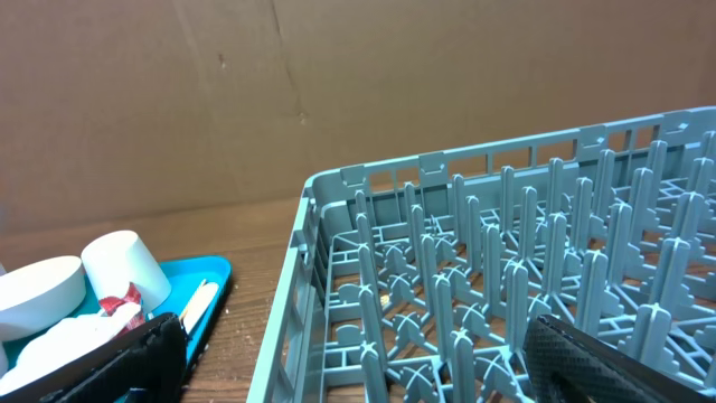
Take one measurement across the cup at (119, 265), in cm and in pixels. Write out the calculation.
True size ≈ 10.3 cm
Opposite edges: (103, 235), (146, 313)
Apparent size = √((146 − 103)² + (313 − 235)²) = 89 px
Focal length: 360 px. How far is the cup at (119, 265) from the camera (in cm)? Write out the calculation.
Distance = focal length × true size / apparent size = 360 × 10.3 / 89 = 41.7 cm
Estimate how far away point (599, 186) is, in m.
0.40
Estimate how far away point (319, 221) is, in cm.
41.1
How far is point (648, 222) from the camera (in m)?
0.38
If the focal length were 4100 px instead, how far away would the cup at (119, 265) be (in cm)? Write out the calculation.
Distance = focal length × true size / apparent size = 4100 × 10.3 / 89 = 474.5 cm
